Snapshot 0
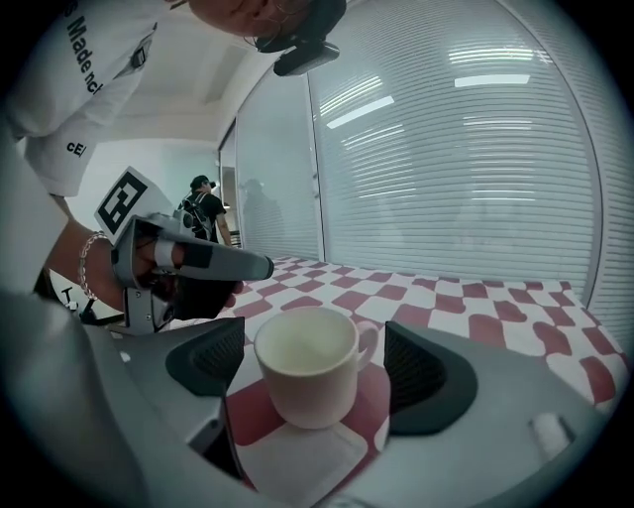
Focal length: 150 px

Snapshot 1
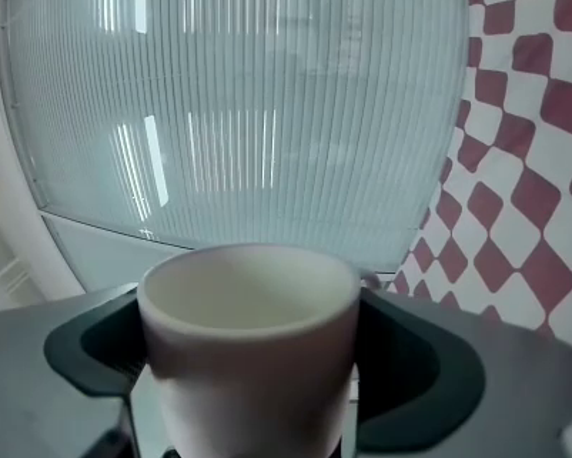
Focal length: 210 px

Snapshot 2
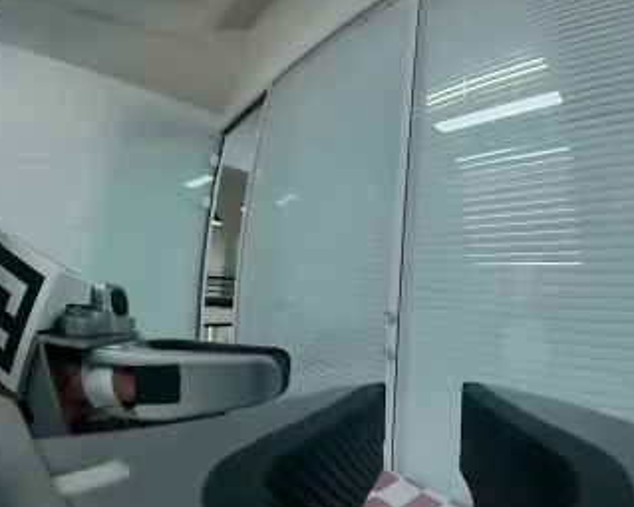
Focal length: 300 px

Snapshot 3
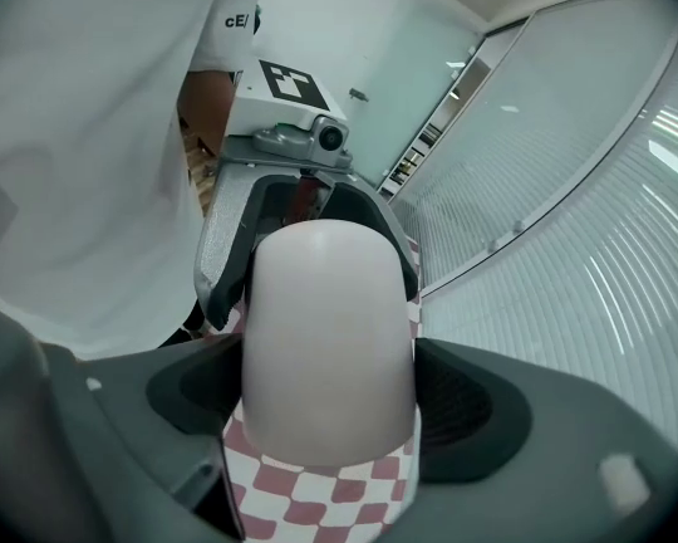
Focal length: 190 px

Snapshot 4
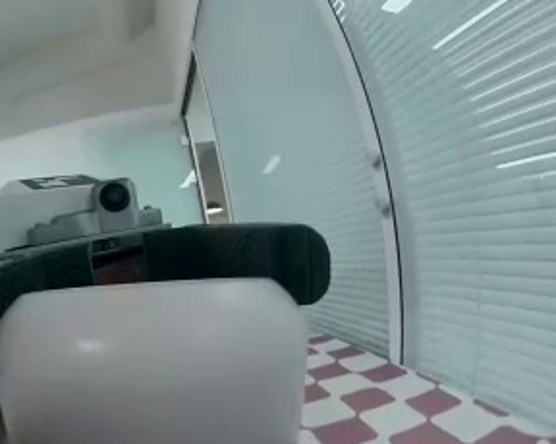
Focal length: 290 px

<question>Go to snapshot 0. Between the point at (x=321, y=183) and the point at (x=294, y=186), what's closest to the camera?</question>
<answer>the point at (x=321, y=183)</answer>
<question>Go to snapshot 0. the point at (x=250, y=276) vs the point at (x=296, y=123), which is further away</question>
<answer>the point at (x=296, y=123)</answer>
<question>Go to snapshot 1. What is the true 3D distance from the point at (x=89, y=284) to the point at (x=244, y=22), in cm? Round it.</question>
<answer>roughly 166 cm</answer>
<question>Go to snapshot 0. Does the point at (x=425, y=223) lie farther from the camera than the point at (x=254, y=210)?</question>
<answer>no</answer>
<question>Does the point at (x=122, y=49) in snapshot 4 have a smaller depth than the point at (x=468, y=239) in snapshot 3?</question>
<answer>no</answer>
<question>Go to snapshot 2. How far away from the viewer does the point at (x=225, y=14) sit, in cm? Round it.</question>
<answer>roughly 250 cm</answer>
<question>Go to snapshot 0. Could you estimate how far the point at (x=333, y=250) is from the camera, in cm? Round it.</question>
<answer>roughly 70 cm</answer>
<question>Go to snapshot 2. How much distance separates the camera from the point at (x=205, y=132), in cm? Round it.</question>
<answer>roughly 262 cm</answer>
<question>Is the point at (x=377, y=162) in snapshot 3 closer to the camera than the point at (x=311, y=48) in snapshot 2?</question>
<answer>no</answer>
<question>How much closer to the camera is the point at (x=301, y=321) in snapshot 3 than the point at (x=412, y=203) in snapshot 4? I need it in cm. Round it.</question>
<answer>55 cm</answer>
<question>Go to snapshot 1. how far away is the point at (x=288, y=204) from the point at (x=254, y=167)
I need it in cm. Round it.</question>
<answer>roughly 14 cm</answer>
